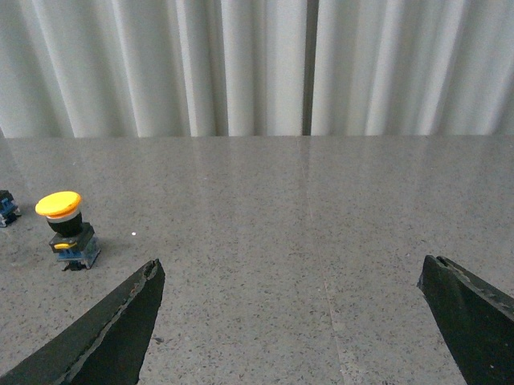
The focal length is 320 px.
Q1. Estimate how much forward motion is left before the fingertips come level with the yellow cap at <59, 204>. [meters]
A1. 0.181 meters forward.

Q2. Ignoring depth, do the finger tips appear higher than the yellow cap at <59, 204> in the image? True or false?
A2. False.

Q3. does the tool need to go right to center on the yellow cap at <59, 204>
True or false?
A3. false

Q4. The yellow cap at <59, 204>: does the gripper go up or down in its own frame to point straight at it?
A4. Down.

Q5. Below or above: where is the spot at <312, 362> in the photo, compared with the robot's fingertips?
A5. Below.

